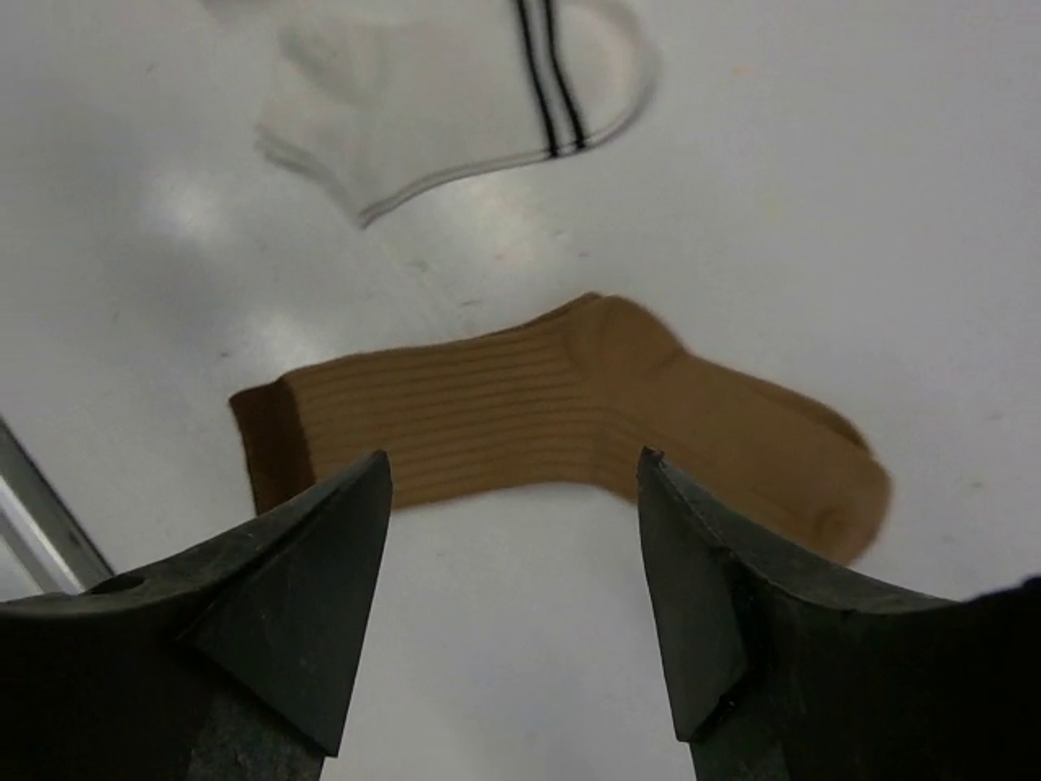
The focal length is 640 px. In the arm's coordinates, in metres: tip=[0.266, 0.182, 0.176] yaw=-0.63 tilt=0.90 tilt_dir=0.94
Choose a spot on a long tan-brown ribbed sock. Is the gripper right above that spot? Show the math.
Long tan-brown ribbed sock: pixel (555, 399)
Where the gripper would land: (527, 435)
Gap right in the image ≈ 0.012 m
Gap up in the image ≈ 0.017 m
Image right, in the arm's axes = (cos(yaw), sin(yaw)) = (cos(-0.63), sin(-0.63)) = (0.808, -0.589)
Image up, in the arm's axes = (-sin(yaw), cos(yaw)) = (0.589, 0.808)
Move = gap right · image right + gap up · image up = 0.012 · (0.808, -0.589) + 0.017 · (0.589, 0.808) = (0.020, 0.007) m
Goal = tip + move = (0.266, 0.182) + (0.020, 0.007) = (0.286, 0.189) m
Length of the move = √(0.020² + 0.007²) = 0.021 m
Lined up (within 0.02 m)? 0.021 ≥ 0.02, so no
